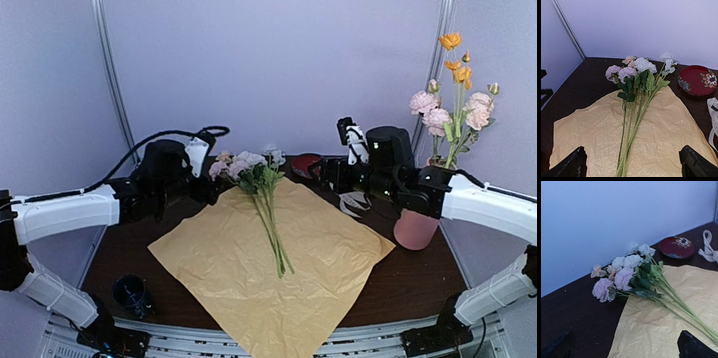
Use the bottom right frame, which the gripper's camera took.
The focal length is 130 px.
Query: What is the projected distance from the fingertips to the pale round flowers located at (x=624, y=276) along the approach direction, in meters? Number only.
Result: 0.266
